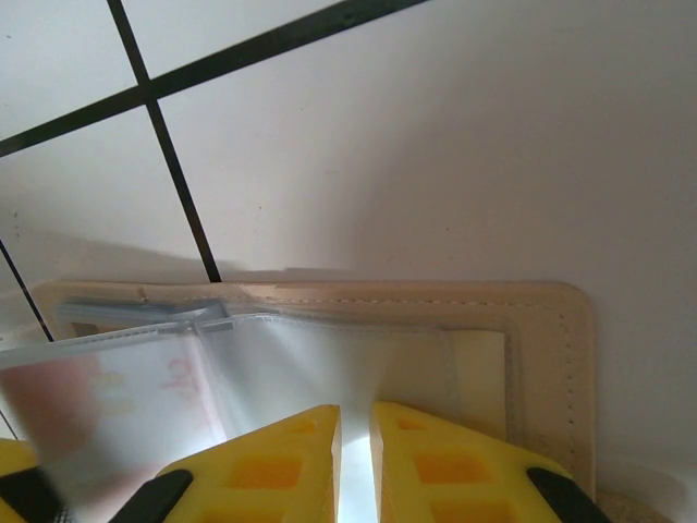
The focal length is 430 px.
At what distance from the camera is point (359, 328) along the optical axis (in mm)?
87

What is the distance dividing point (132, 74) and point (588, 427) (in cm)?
11.0

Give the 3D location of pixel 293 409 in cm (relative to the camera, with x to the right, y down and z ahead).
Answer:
(-1.3, 3.4, 10.3)

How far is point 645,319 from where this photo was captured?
62 mm

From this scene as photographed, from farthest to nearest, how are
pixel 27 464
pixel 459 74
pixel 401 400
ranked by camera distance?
pixel 27 464
pixel 401 400
pixel 459 74

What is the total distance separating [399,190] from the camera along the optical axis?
72 millimetres

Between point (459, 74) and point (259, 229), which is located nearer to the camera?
point (459, 74)

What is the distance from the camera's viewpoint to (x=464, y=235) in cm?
7.0

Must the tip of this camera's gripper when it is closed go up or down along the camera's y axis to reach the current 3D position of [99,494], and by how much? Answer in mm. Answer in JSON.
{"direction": "down", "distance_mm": 26}

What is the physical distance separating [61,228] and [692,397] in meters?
0.152

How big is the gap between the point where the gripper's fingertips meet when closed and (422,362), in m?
0.022

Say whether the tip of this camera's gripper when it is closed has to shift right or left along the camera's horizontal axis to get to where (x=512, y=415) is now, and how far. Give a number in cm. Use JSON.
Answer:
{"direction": "right", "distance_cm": 2.8}

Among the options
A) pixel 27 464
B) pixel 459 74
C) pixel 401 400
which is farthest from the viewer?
pixel 27 464

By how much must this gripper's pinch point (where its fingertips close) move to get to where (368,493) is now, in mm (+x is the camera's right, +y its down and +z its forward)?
(3, 21, 12)

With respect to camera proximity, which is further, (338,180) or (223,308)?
(223,308)

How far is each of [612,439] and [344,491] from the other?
0.065m

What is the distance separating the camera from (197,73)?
8.1 cm

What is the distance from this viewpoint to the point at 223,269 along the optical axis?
0.100 metres

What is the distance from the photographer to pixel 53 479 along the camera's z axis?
112mm

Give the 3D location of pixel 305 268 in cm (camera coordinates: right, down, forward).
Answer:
(-0.9, 0.1, 8.8)

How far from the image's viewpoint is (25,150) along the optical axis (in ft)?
0.386

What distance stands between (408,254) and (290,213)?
0.025 meters

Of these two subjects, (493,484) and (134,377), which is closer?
(493,484)

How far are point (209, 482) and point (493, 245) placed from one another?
5.5 centimetres

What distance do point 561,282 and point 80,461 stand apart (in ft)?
0.394

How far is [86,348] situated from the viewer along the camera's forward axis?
9.5 centimetres

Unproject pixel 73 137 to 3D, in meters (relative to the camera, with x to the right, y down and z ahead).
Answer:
(-0.068, -0.032, 0.106)
